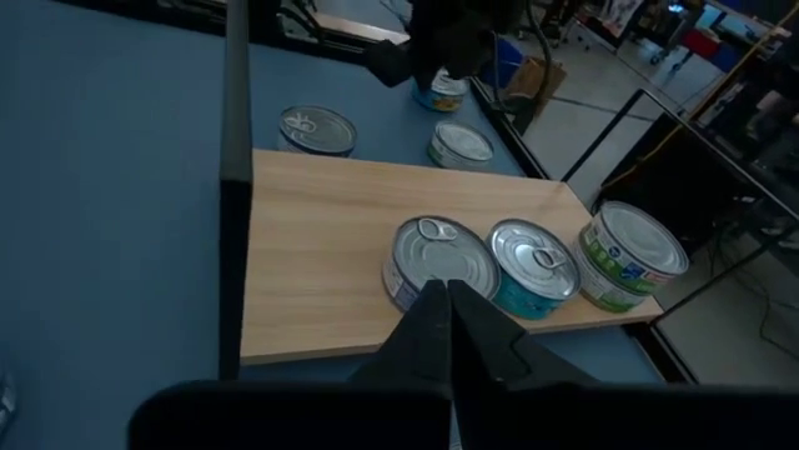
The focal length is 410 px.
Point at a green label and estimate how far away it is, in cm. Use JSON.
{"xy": [606, 258], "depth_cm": 34.7}
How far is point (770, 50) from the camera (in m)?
2.233
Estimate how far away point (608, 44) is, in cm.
525.7
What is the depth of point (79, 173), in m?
0.330
